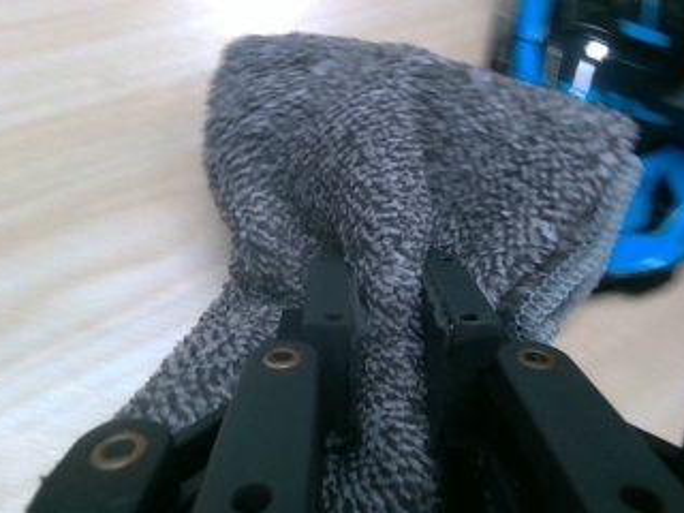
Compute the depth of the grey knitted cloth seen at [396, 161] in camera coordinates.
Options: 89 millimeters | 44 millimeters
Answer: 89 millimeters
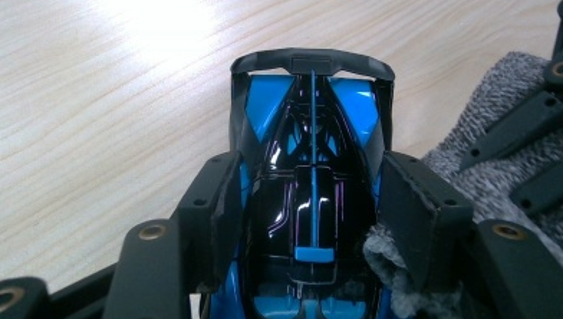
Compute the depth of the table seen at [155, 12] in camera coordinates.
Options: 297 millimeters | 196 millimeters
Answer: 196 millimeters
